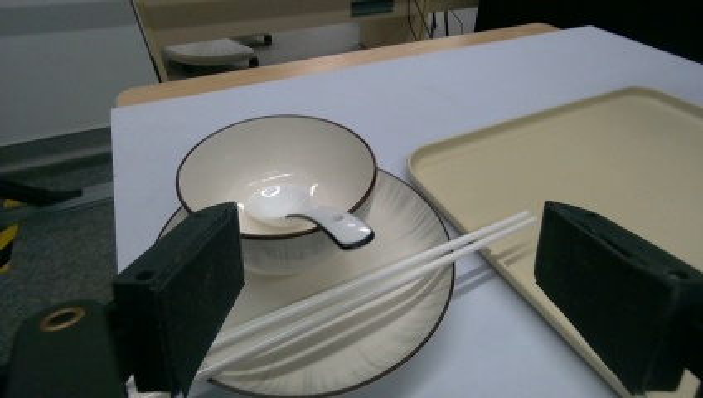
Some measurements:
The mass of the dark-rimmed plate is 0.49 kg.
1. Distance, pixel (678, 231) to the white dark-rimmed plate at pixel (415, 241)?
8.5 inches or so.
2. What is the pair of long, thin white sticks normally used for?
Picking up food.
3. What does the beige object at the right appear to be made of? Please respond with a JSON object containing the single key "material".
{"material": "plastic"}
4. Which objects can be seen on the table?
A plate, a bowl, a spoon, a pair of chopsticks and a tray are on the table.
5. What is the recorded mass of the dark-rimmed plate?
The recorded mass of the dark-rimmed plate is 0.49 kg.
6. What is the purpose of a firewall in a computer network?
A firewall monitors network traffic and blocks connections that are not permitted by its security rules.
